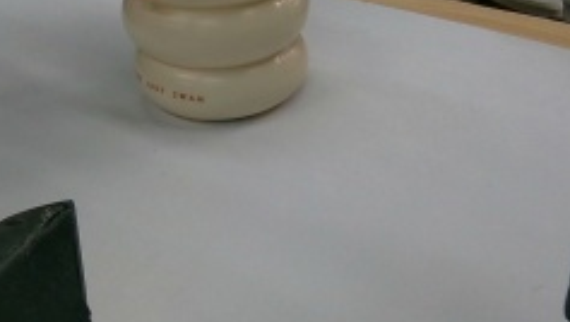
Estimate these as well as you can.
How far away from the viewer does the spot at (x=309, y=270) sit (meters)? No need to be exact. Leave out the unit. 0.21
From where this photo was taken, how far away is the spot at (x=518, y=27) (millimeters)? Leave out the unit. 427
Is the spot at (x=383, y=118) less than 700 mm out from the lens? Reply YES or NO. YES.
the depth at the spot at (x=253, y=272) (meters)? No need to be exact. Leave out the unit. 0.21
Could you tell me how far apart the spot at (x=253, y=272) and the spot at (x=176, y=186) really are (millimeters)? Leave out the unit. 67
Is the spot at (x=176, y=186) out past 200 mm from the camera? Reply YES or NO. YES.
